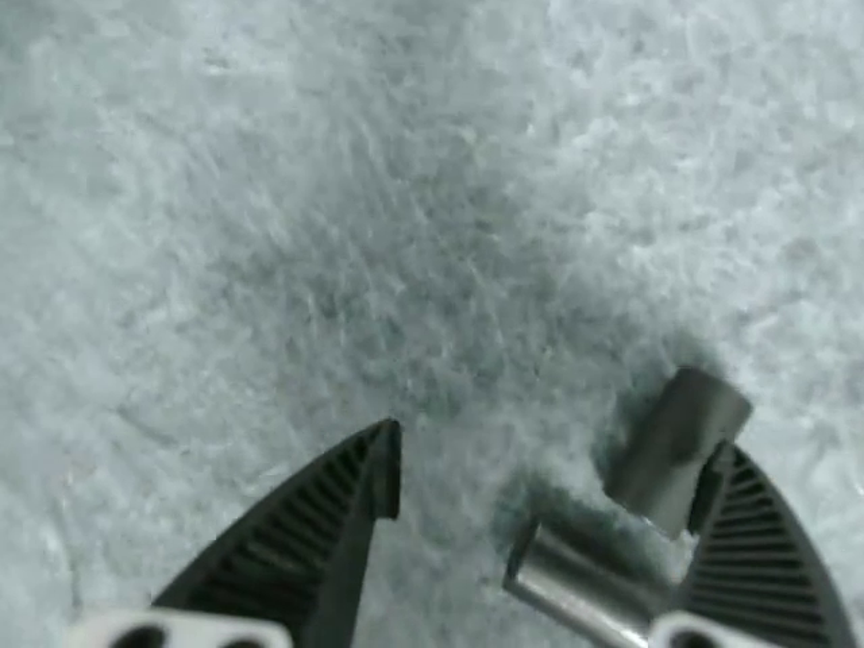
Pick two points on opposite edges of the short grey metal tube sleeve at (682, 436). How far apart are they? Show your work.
Physical span ≈ 3.4 cm
Edge pixels: (639, 514), (716, 376)
Span in the image = √((716 - 639)² + (514 - 376)²) = 158 px
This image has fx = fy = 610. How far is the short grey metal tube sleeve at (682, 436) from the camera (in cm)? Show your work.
Distance = focal length · physical span / span in the image = 610 · 3.4 / 158 = 13.1 cm
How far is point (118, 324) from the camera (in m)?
0.154
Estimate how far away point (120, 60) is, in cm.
16.7
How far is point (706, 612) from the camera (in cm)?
8.0
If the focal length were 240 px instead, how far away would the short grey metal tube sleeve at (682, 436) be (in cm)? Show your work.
Distance = focal length · physical span / span in the image = 240 · 3.4 / 158 = 5.2 cm
